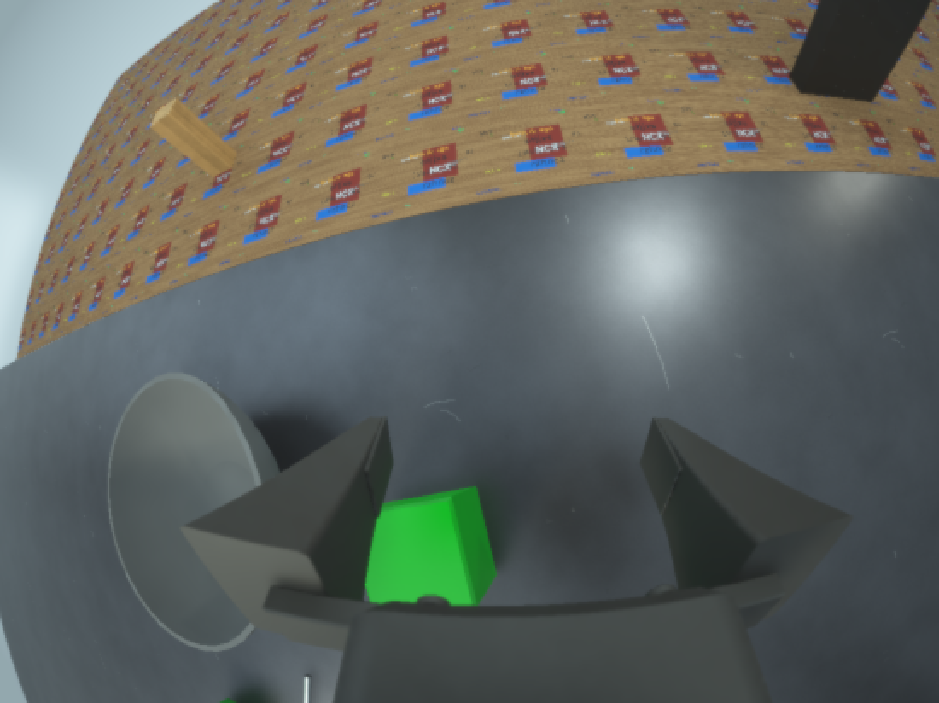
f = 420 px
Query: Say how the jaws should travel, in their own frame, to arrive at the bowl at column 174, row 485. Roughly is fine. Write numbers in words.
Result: Left twenty centimetres, down nine centimetres and forward five centimetres
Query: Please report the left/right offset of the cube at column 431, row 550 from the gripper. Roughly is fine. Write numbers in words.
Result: Left three centimetres
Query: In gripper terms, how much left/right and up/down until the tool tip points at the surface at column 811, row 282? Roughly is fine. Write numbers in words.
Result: Right fifteen centimetres and up three centimetres
